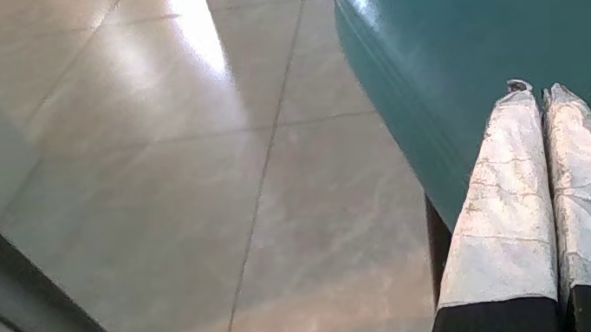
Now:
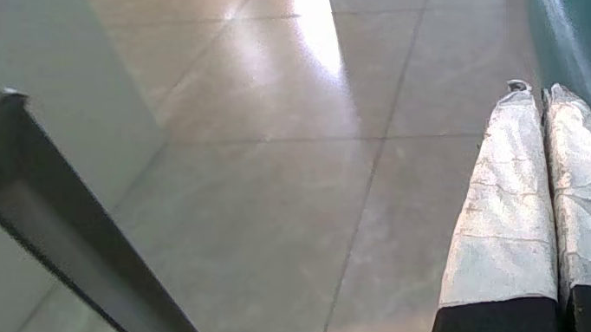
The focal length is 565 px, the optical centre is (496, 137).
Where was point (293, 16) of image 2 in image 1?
[169, 16]
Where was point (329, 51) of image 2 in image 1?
[212, 48]
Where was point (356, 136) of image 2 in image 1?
[247, 127]
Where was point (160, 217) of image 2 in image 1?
[45, 233]
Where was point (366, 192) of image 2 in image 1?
[261, 179]
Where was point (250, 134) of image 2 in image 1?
[135, 139]
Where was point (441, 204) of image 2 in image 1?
[337, 180]
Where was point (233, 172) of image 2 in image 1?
[121, 178]
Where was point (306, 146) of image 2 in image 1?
[195, 143]
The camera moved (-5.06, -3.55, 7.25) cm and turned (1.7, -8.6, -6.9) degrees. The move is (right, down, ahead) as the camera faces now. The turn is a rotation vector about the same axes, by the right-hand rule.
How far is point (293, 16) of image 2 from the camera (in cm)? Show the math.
Match in image 1: (169, 16)
Lens distortion: small
Corrected for the turn = (169, 16) rotated by (-1.7, 8.6, 6.9) degrees = (290, 10)
Parallax in y = 10 - 16 = -6 px, too small to triangulate
Depth ≈ 170.3 cm
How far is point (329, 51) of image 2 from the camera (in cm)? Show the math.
Match in image 1: (212, 48)
Lens distortion: small
Corrected for the turn = (212, 48) rotated by (-1.7, 8.6, 6.9) degrees = (323, 43)
Parallax in y = 43 - 51 = -8 px, too small to triangulate
Depth ≈ 152.0 cm
